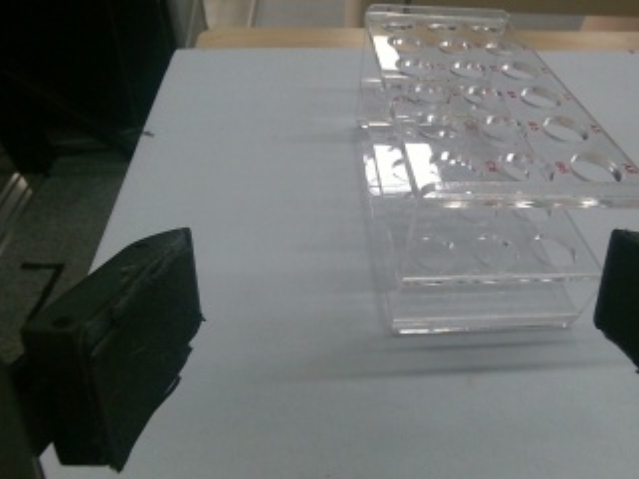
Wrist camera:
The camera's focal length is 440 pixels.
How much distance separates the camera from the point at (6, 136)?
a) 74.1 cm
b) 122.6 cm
b
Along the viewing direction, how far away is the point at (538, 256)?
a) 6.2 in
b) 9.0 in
a
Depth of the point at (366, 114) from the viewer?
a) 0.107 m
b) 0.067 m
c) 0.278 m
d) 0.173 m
c
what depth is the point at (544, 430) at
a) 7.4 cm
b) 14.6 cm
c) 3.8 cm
b
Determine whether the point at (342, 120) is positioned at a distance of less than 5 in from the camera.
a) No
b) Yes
a
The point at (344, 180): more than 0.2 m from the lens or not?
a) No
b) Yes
b
